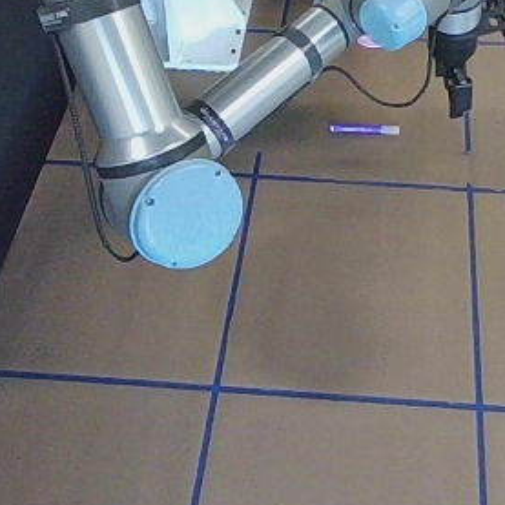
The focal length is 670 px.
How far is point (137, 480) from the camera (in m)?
0.949
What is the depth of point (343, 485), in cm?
94.5
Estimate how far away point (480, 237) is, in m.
1.180
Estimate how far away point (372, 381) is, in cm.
103.0
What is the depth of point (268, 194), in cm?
123.1
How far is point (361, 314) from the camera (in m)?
1.091
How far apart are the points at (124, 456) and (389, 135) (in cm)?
72.1
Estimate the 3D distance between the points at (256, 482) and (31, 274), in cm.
51.8
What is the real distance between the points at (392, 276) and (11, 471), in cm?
63.7
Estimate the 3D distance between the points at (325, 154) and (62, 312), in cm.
53.6
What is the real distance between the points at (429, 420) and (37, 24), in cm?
73.8
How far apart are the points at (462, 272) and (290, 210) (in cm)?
32.2
